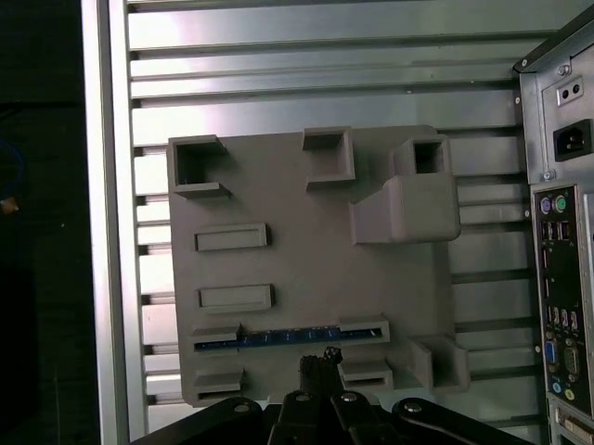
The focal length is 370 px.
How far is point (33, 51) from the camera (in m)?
1.088
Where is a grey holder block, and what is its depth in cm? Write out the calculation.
Pixel: (438, 362)
Edge pixels: (409, 367), (468, 361)
Size in pixels = sqrt((468 - 409)^2 + (367 - 361)^2) = 59 px
Actual size ≈ 4.2 cm
Depth = focal length * actual size / size in pixels = 370 * 4.2 / 59 = 26.3 cm
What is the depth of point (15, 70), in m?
1.085
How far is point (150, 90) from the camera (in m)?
0.295
